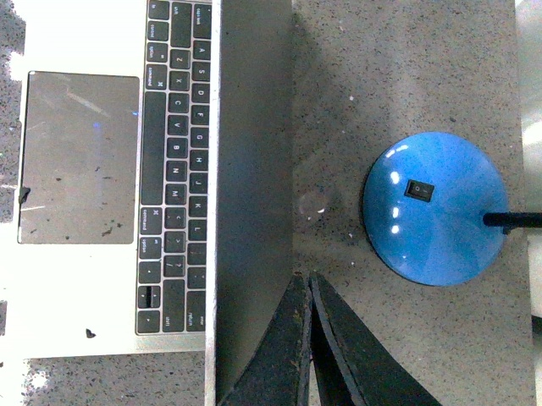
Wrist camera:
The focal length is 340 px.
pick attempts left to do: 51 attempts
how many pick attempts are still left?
there are 51 attempts left.

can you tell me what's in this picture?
an open laptop sits on a speckled grey surface near a shiny blue round object, with dark gripper fingers poking in at the bottom.

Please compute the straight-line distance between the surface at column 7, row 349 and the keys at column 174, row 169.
183 mm

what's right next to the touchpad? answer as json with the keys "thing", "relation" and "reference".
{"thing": "keyboard", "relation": "next to", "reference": "touchpad"}

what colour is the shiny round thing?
the shiny round thing is blue.

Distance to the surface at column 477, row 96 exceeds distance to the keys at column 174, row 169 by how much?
57 mm

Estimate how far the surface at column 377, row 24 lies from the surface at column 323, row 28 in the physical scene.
55 mm

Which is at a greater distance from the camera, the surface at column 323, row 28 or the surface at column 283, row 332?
the surface at column 323, row 28

